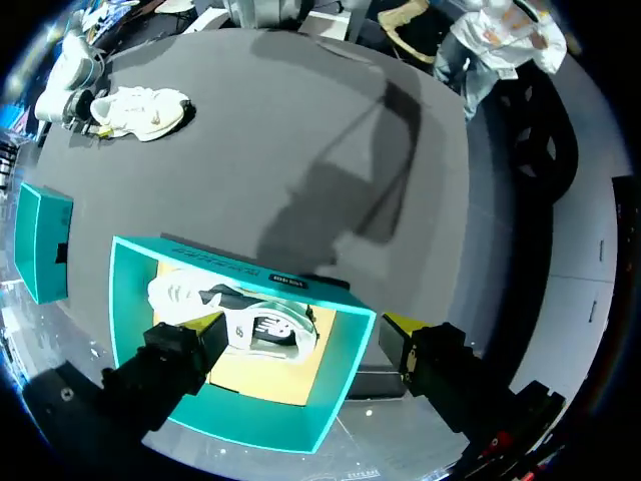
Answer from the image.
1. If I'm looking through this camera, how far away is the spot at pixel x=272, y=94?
36.6 centimetres
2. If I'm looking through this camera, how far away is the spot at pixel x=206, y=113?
34.9 centimetres
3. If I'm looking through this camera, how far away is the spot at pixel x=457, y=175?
42.0 centimetres
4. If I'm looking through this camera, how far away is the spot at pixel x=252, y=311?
26.4 centimetres
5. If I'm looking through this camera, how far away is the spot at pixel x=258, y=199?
36.4 centimetres
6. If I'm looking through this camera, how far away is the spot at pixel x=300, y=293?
24.7 centimetres
